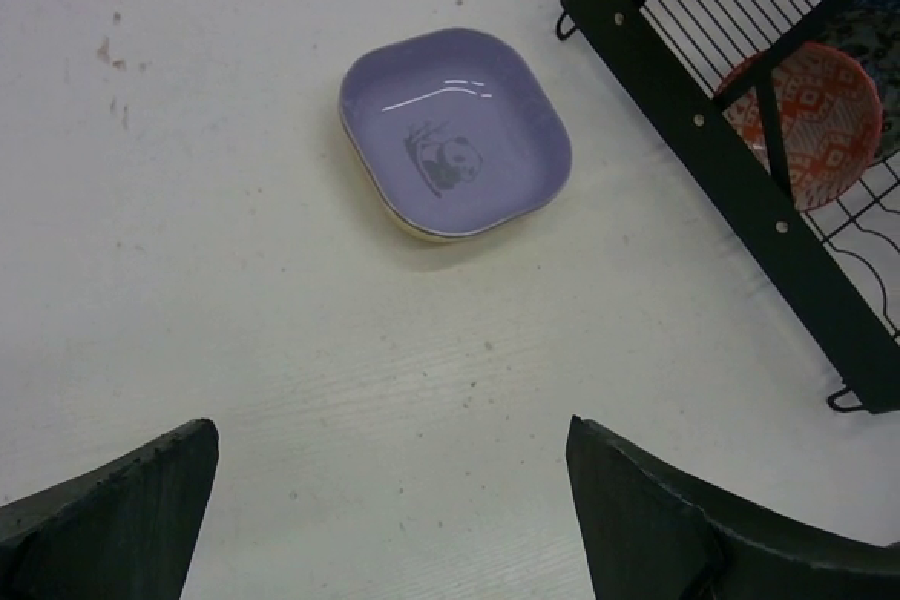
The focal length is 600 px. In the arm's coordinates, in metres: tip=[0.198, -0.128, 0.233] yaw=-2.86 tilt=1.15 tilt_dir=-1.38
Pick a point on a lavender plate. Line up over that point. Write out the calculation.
Lavender plate: pixel (456, 134)
Where the gripper would land: (326, 514)
Offset right in the image ≈ 0.079 m
Offset up in the image ≈ 0.267 m
Image right, in the arm's axes = (cos(yaw), sin(yaw)) = (cos(-2.86), sin(-2.86)) = (-0.961, -0.278)
Image up, in the arm's axes = (-sin(yaw), cos(yaw)) = (0.278, -0.961)
Move = offset right * image right + offset up * image up = 0.079 * (-0.961, -0.278) + 0.267 * (0.278, -0.961) = (-0.002, -0.279) m
Target = tip + move = (0.198, -0.128) + (-0.002, -0.279) = (0.196, -0.407) m
Length of the move = sqrt((-0.002)^2 + (-0.279)^2) = 0.279 m
Lined up before the move (within 0.02 m)? 0.279 >= 0.02, so no
